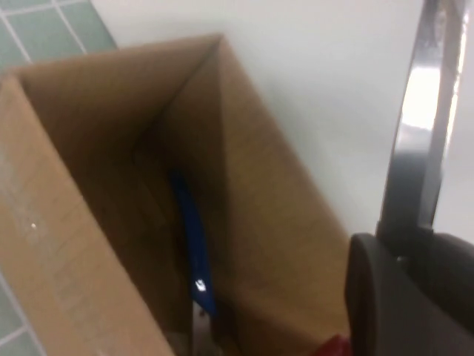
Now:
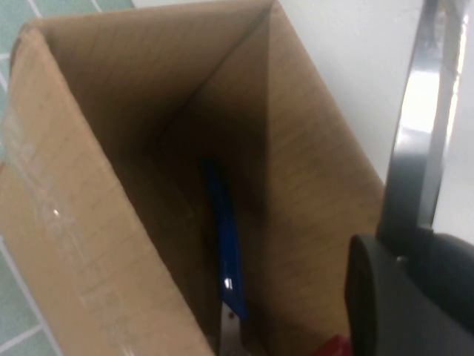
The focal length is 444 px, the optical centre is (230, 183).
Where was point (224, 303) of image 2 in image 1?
[194, 302]
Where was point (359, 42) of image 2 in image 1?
[312, 62]
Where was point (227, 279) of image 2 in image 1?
[197, 280]
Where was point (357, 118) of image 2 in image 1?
[314, 129]
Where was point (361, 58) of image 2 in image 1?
[314, 76]
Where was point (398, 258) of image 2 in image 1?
on the gripper
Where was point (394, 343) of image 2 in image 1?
on the gripper
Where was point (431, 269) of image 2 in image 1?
on the gripper
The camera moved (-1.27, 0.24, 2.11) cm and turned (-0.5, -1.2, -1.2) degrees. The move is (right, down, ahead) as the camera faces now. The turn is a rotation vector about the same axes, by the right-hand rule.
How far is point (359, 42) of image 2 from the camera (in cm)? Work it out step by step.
Match in image 1: (312, 62)
Lens distortion: small
Corrected for the turn = (312, 62) rotated by (0.5, 1.2, 1.2) degrees = (324, 59)
Disparity in x = 324 − 359 = -35 px
Pixels from centre = 324 − 230 = 94 px
Depth = (focal length × move right − pixels from centre × move ahead) ÷ disparity = (444 × (-1.27) − 94 × 2.11) ÷ (-35) = (-563.88 − 198.34) ÷ (-35) = -762.22 ÷ (-35) = 21.8 cm
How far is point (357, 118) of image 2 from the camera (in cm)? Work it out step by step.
Match in image 1: (314, 129)
Lens distortion: small
Corrected for the turn = (314, 129) rotated by (0.5, 1.2, 1.2) degrees = (325, 127)
Disparity in x = 325 − 357 = -32 px
Pixels from centre = 325 − 230 = 95 px
Depth = (focal length × move right − pixels from centre × move ahead) ÷ disparity = (444 × (-1.27) − 95 × 2.11) ÷ (-32) = (-563.88 − 200.45) ÷ (-32) = -764.33 ÷ (-32) = 23.9 cm
